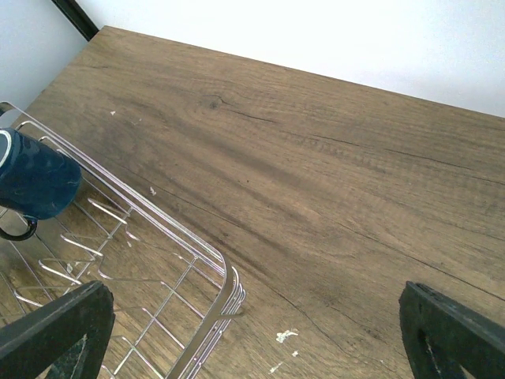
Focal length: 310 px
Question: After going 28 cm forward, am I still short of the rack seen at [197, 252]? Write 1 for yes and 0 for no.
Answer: 0

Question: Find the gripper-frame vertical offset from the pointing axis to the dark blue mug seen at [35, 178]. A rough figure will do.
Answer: It's 6 cm down.

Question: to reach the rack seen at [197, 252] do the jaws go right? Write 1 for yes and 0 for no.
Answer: 0

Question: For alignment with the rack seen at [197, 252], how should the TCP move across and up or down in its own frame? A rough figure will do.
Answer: It's 6 cm left and 13 cm down in the gripper's frame.

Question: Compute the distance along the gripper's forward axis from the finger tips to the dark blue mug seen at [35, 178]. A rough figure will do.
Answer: About 24 cm, forward only.

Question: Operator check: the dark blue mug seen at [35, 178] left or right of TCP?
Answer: I'm going with left.

